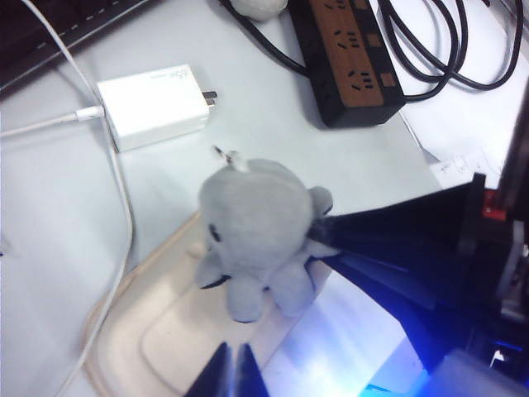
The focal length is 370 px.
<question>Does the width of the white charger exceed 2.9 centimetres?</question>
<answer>yes</answer>
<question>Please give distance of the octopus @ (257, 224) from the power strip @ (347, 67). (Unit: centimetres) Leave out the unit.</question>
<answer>21.0</answer>
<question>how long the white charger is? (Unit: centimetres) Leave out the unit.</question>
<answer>6.8</answer>
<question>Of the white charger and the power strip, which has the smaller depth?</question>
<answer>white charger</answer>
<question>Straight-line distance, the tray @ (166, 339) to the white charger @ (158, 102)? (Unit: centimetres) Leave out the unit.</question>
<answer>16.0</answer>
